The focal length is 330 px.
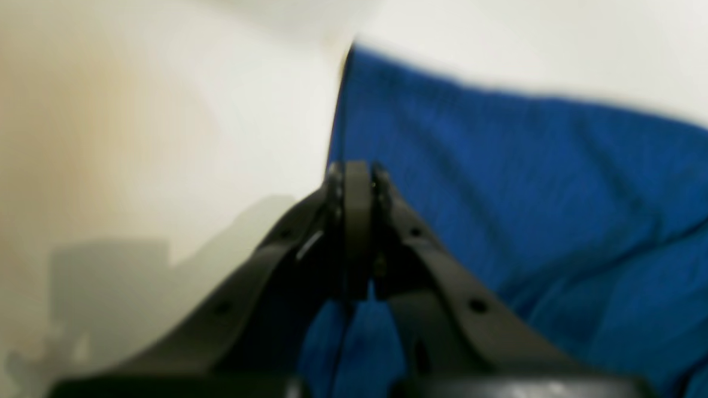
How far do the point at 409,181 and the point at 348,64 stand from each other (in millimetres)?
70

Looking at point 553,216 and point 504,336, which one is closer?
point 504,336

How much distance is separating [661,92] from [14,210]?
1.188ft

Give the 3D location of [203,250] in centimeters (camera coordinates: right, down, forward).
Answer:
(-7.3, 2.5, 15.8)

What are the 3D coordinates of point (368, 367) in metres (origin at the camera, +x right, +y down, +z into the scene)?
(0.007, 0.087, 0.168)

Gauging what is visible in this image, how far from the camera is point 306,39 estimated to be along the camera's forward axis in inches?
6.58

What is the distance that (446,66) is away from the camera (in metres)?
0.18

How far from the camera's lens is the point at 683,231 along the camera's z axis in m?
0.20

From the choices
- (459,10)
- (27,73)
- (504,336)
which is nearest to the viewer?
(504,336)

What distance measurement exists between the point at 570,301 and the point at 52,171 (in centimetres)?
27.9

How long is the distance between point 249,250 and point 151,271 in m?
0.05

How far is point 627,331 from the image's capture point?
0.640 feet

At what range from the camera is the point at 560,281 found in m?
0.19

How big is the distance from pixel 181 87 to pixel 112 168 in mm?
50

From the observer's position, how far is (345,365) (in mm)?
166

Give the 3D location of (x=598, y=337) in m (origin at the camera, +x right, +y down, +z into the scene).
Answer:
(0.146, 0.083, 0.191)

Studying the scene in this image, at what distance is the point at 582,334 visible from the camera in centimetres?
19.0

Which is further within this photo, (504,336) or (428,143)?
(428,143)

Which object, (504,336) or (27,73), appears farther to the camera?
(27,73)

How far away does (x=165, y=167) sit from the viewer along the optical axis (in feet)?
0.51

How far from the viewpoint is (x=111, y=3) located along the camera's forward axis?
15.3 cm

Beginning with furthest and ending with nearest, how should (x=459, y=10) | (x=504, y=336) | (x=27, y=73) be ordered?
1. (x=459, y=10)
2. (x=27, y=73)
3. (x=504, y=336)
